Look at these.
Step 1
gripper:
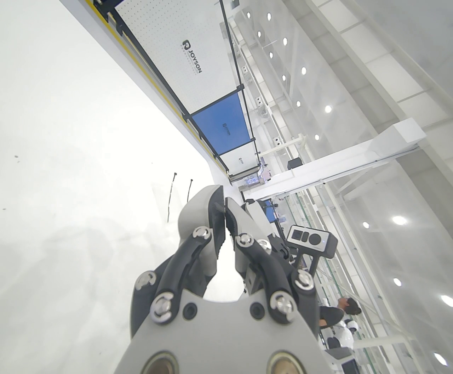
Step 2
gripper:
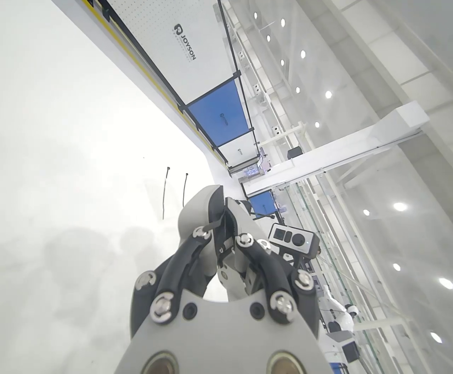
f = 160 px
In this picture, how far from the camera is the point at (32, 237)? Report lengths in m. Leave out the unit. 0.14
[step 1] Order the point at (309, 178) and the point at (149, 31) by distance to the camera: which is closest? point at (149, 31)
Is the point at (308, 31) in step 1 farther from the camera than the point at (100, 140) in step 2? Yes.
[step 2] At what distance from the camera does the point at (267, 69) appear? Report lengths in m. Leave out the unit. 4.64
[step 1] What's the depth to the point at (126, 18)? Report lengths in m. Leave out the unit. 1.15
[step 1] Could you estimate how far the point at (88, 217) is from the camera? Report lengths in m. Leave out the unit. 0.18
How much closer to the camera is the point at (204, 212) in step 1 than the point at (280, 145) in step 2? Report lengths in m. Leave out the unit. 4.30
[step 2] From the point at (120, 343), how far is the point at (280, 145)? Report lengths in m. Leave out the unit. 4.79
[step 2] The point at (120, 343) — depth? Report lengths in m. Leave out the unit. 0.17
